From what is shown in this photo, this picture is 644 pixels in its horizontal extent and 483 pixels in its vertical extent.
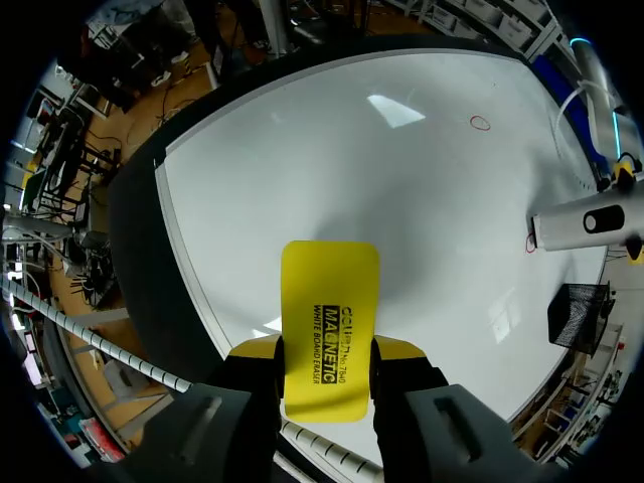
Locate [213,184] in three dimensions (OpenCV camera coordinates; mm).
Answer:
(-111, -60, 181)

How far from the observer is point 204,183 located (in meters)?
0.181

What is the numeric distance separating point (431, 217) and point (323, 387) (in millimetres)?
160

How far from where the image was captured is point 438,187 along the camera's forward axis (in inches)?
6.94

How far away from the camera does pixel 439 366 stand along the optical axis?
0.531ft

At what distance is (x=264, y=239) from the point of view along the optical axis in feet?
0.573

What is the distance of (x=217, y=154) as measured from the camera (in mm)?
184

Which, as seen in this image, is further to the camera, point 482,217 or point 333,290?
point 482,217

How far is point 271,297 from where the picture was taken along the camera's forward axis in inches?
6.71

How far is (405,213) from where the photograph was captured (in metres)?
0.174

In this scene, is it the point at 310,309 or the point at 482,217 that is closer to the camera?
the point at 310,309

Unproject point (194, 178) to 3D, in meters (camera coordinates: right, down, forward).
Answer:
(-0.138, -0.071, 0.182)

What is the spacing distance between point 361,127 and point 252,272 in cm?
17.0

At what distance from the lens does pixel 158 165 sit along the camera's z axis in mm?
186

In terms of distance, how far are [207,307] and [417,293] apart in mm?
190

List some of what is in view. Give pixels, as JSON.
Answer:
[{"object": "black mesh basket", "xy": [583, 313]}]

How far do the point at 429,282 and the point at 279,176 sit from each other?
162 mm
